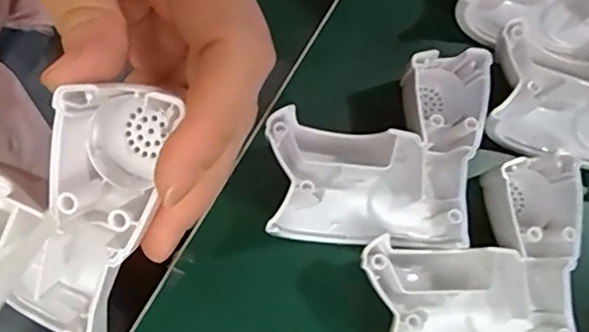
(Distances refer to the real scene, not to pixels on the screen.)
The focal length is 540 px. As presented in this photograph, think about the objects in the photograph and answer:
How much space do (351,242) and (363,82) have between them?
0.086 meters

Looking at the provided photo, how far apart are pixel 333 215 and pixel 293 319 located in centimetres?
5.2

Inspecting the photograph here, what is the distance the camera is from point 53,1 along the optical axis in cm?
16.3

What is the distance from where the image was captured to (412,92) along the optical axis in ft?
0.855

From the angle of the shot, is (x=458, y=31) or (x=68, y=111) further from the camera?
(x=458, y=31)

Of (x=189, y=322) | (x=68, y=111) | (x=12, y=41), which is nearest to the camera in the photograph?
(x=68, y=111)

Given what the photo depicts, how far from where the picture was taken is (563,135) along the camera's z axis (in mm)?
285

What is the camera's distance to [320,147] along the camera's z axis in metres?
0.263

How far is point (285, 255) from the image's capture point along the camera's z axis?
257 millimetres

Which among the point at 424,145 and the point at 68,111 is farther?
the point at 424,145

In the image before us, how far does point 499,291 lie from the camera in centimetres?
24.9

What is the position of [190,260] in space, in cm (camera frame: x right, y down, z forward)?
(-4.9, 4.4, 25.0)

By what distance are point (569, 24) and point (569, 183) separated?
3.59 inches

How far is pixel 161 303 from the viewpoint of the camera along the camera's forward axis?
0.247m

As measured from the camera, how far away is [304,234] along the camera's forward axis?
0.839 feet

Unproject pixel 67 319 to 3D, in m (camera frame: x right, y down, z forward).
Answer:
(-0.079, 0.053, 0.183)

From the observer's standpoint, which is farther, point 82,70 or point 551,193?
point 551,193

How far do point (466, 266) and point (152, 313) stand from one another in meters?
0.146

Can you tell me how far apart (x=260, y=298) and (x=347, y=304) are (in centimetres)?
4.1

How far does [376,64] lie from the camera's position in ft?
0.961

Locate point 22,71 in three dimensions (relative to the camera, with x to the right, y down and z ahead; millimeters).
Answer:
(-173, -60, 335)

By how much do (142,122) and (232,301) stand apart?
0.348 ft

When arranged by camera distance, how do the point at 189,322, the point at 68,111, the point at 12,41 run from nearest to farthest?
the point at 68,111, the point at 189,322, the point at 12,41
